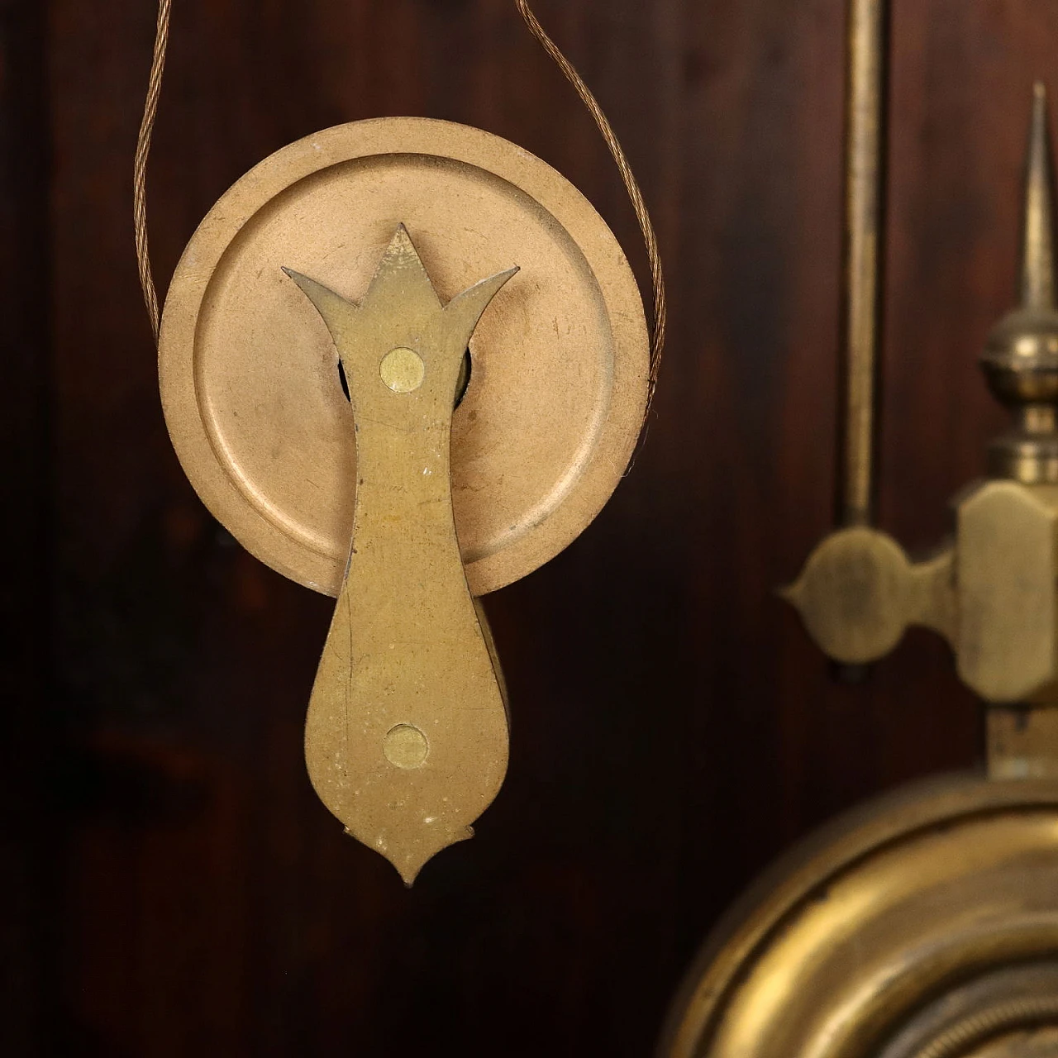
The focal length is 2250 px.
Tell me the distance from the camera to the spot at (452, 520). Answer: roughly 9.8 in
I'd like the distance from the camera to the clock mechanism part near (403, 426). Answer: roughly 9.7 in
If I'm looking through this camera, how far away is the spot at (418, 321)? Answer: roughly 9.7 in
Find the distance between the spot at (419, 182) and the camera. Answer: roughly 9.8 in
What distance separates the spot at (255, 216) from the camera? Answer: roughly 9.8 in
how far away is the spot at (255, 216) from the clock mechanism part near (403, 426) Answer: roughly 1.1 in
